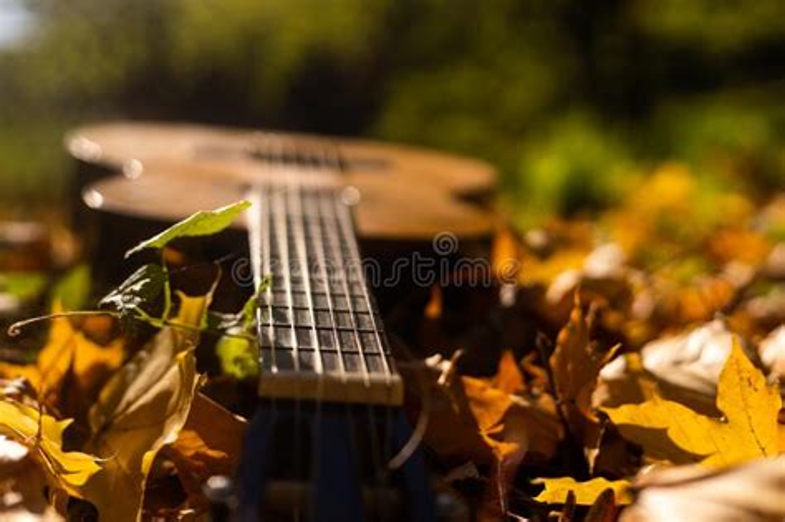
Query: How wide is the yellow leaf at (706, 431) where the fingers would close on it?
Result: 0.071 meters.
Query: Which one's nearer, the yellow leaf at (706, 431) or the wooden guitar top?
Result: The yellow leaf.
